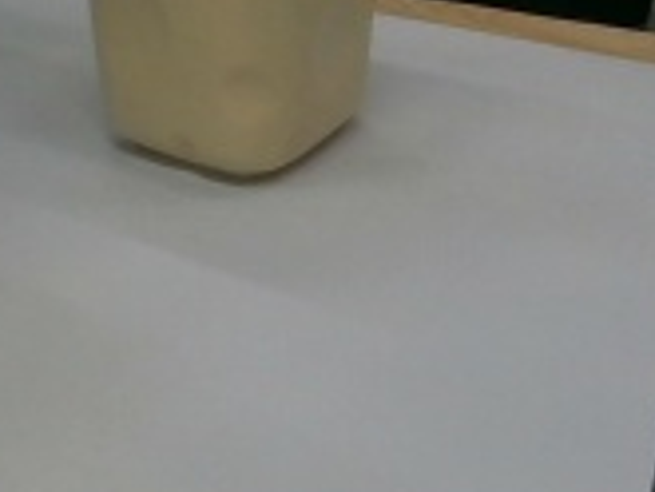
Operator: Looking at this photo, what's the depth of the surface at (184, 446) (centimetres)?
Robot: 20.3
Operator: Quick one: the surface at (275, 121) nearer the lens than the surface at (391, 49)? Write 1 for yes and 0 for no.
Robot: 1
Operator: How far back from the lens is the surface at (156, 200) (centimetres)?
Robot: 30.2
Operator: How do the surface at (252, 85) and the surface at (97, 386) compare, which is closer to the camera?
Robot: surface at (97, 386)
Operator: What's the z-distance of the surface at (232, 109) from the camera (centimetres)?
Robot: 29.1
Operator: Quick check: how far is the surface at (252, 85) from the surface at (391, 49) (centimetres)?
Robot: 15.5
